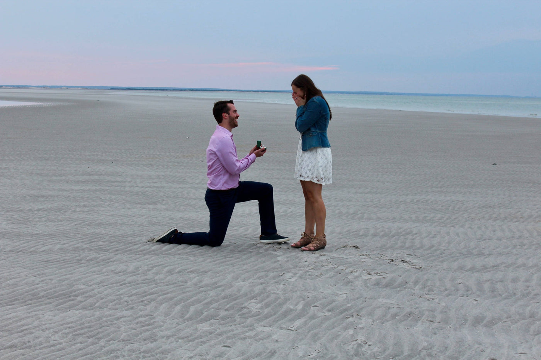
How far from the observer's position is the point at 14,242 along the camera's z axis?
5.81m

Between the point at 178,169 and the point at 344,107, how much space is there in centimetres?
4325

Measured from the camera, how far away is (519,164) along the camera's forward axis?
13.1 metres

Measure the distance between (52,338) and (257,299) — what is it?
163cm

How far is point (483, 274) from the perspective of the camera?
16.6ft

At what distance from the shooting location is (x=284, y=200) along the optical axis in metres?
8.70

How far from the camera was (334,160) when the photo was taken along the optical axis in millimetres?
13445

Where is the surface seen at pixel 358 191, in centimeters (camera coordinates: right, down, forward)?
(165, 22, 938)

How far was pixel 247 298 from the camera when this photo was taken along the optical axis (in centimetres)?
435

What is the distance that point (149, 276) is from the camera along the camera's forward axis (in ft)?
15.7

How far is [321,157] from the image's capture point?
5410 mm

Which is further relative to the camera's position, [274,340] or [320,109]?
[320,109]

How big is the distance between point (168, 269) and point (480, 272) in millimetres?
3154

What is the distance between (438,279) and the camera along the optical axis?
4883 millimetres

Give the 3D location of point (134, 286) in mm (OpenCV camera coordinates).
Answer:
(-1237, 965, 4547)

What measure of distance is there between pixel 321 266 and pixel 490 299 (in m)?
1.59

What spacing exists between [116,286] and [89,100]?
51904 mm

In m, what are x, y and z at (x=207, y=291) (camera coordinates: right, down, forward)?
(-0.56, 1.00, 4.47)

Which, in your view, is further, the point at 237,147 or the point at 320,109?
the point at 237,147

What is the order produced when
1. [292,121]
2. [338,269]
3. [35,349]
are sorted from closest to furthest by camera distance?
[35,349] < [338,269] < [292,121]

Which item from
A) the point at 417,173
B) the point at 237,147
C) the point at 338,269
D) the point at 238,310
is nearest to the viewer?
the point at 238,310

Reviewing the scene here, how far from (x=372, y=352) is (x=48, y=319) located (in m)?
2.44

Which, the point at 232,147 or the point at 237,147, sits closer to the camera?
the point at 232,147
